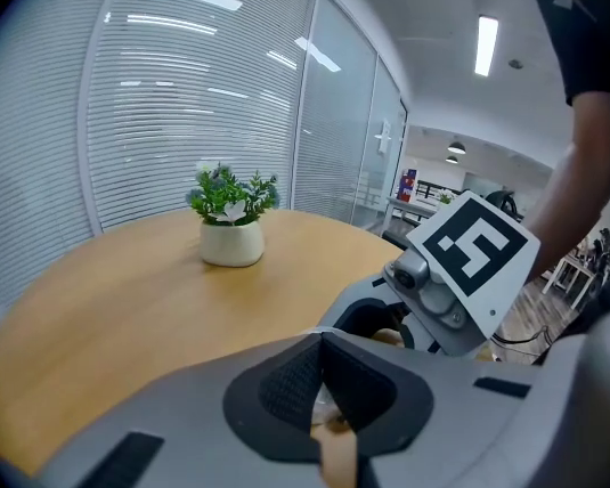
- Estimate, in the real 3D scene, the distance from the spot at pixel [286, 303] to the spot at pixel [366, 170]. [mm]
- Around 2187 mm.
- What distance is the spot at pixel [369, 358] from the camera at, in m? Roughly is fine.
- 0.07 m, roughly.
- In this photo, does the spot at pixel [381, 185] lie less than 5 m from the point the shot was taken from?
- Yes.
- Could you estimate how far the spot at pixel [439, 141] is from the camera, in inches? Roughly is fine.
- It's roughly 131 in from the lens.
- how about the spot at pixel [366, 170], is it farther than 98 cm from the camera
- Yes.
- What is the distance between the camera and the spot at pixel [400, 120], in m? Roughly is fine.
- About 2.40 m from the camera.
